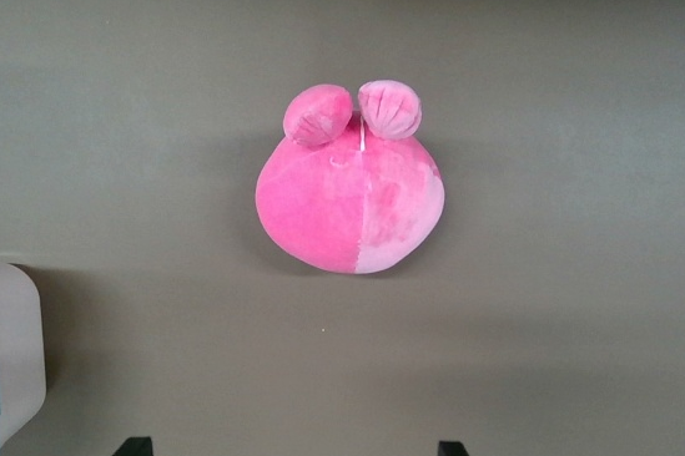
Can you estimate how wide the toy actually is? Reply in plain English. Around 175 mm across.
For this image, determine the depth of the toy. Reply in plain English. It's 419 mm away.
